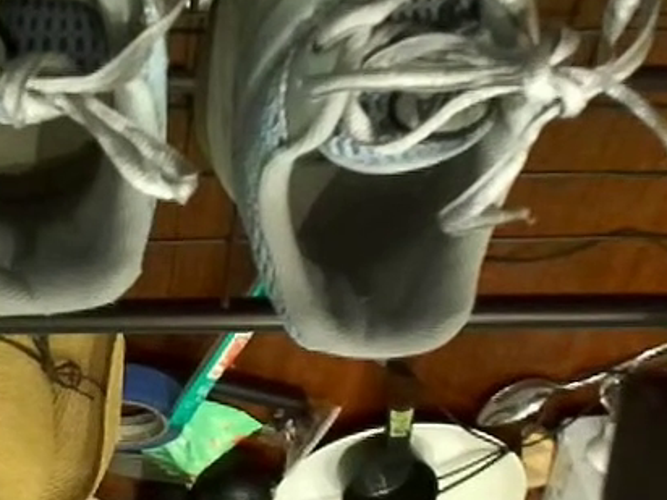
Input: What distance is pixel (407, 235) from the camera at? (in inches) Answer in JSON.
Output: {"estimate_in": 13.8}
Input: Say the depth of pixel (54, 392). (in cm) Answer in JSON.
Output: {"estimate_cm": 83.6}
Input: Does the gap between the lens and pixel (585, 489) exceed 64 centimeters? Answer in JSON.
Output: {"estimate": true}
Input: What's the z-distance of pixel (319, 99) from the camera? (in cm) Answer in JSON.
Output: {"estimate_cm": 27.3}
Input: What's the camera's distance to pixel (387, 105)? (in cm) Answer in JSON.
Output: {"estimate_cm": 28.4}
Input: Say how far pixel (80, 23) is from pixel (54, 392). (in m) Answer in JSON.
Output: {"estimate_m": 0.623}
